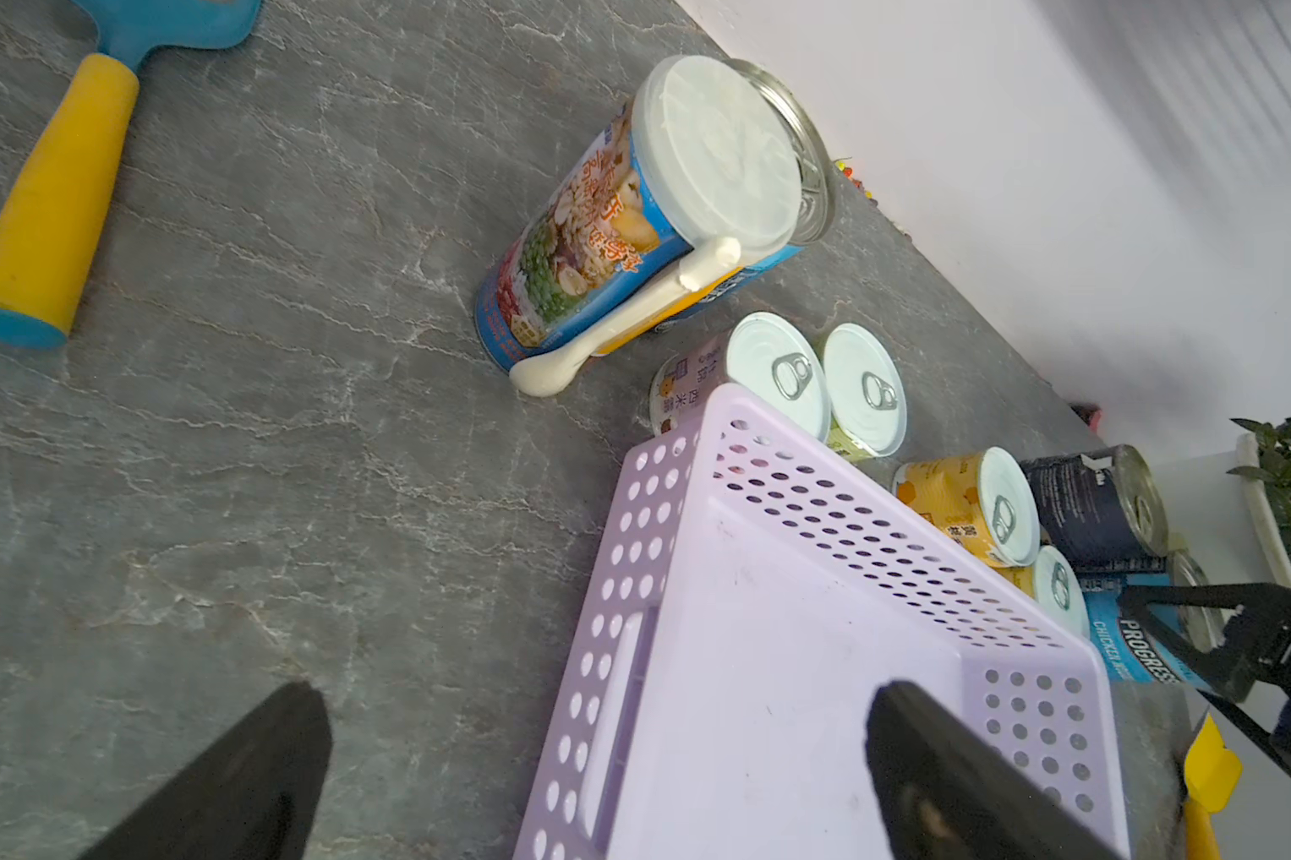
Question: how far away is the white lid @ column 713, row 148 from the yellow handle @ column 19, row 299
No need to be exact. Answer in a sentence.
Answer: The yellow handle @ column 19, row 299 and the white lid @ column 713, row 148 are 0.21 m apart.

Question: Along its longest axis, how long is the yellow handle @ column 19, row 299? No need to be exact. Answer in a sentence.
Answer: Measured along its longest side, the yellow handle @ column 19, row 299 is about 0.10 m.

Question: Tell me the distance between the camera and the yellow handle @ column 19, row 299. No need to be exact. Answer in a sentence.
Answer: From the viewpoint of this photo, the yellow handle @ column 19, row 299 is 0.17 m away.

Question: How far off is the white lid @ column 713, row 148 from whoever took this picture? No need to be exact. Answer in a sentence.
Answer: The distance from the camera to the white lid @ column 713, row 148 is 0.17 m.

